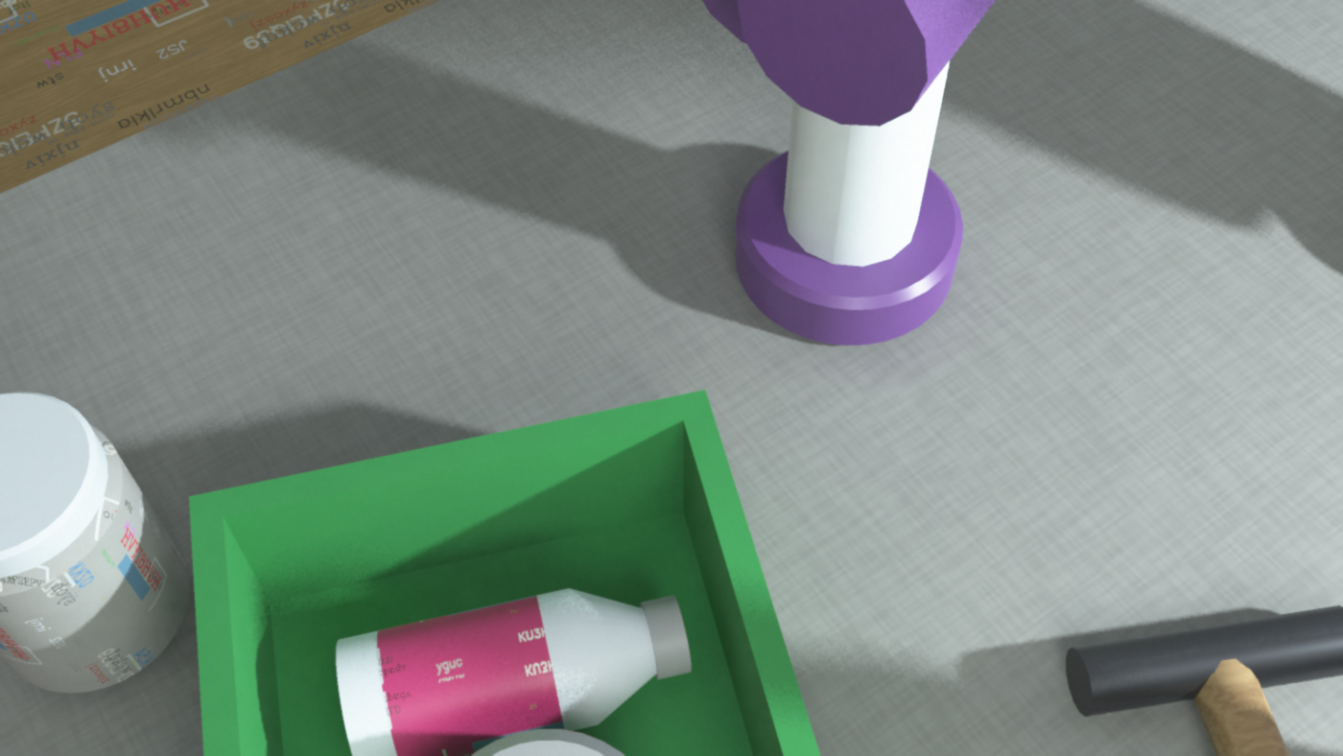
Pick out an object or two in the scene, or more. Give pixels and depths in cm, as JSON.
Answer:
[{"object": "bottle", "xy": [503, 672], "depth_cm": 51.3}]

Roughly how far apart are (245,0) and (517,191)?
3.991 ft

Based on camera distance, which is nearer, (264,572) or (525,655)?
(525,655)

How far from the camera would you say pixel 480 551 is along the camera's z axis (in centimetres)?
59.3

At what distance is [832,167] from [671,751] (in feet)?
0.813

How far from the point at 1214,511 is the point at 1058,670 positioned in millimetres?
107

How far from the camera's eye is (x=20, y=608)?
0.500m

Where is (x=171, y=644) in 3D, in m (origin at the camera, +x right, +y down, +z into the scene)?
(-0.204, 0.109, 0.579)

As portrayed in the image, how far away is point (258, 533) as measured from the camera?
21.33 inches

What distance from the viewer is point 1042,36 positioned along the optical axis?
0.782m

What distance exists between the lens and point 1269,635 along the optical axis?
0.548 meters

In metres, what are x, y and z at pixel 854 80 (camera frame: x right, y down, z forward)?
(0.069, -0.112, 0.535)

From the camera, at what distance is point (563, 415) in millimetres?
641

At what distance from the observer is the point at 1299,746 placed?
21.66 inches

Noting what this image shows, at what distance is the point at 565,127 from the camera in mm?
745

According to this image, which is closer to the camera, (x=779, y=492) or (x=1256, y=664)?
(x=1256, y=664)

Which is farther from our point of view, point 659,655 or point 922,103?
point 922,103

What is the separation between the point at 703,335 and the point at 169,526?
25.2 centimetres
